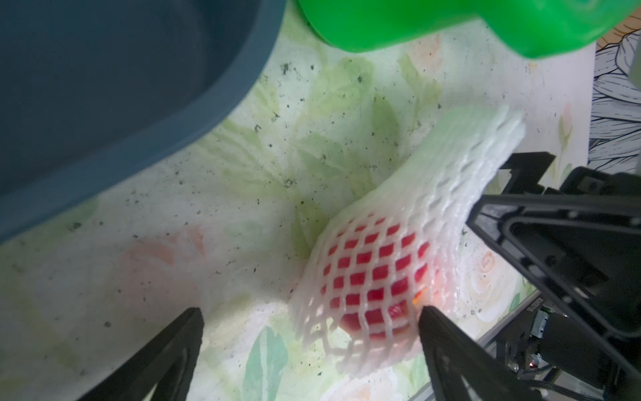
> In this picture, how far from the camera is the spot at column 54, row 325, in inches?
3
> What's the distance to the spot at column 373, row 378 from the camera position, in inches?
7
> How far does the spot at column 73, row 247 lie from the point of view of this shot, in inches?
3
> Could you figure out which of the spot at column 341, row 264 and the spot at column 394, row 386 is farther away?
spot at column 394, row 386
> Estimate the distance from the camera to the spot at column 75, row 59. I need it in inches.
3
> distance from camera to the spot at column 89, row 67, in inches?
3
